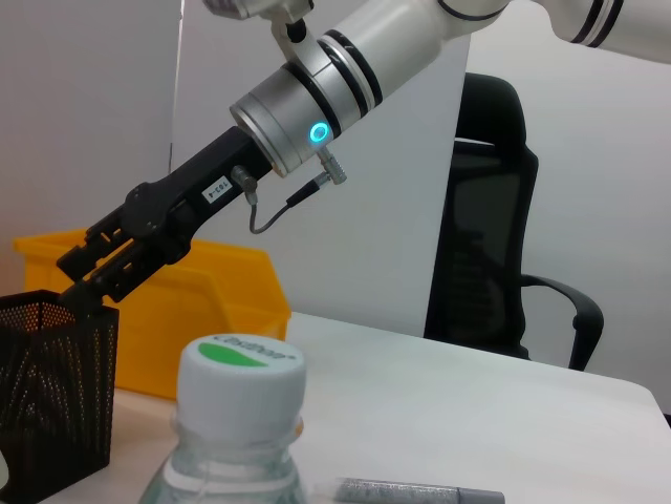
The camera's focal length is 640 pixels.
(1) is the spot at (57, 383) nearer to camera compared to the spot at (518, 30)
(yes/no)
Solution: Yes.
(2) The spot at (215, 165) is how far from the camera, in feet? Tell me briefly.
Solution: Roughly 1.4 ft from the viewpoint.
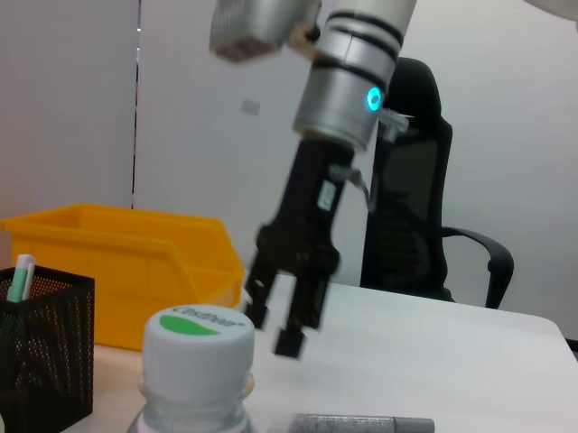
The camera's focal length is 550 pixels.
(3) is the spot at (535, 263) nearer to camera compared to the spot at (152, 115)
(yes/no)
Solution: No.
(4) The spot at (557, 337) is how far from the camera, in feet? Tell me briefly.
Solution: Roughly 2.3 ft from the viewpoint.
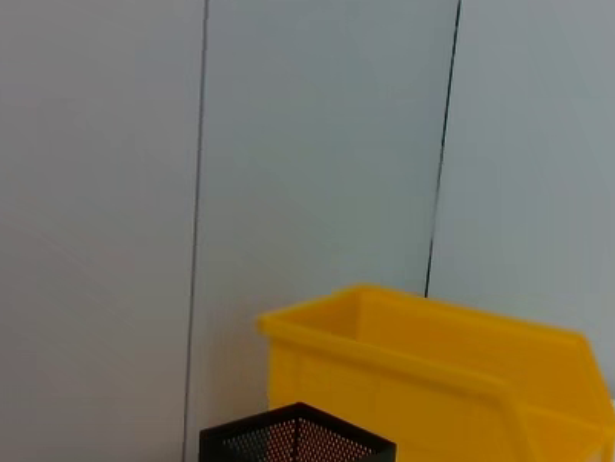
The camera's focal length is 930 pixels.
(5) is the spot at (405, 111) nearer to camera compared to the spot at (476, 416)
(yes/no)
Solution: No.
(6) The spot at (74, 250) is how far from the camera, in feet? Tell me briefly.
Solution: Roughly 1.8 ft from the viewpoint.
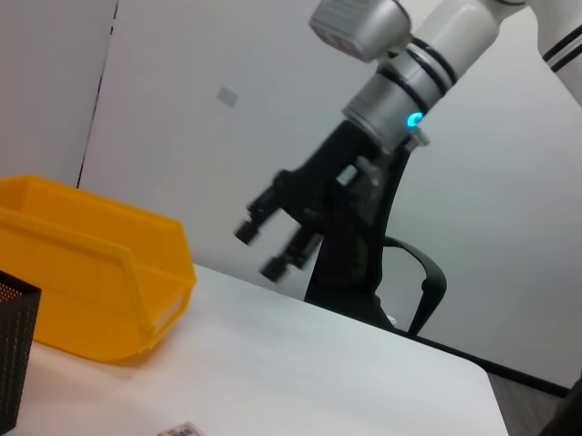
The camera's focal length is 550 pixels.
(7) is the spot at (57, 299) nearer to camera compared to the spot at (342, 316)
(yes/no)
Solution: Yes.
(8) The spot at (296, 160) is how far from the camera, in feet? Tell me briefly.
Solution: Roughly 2.8 ft from the viewpoint.
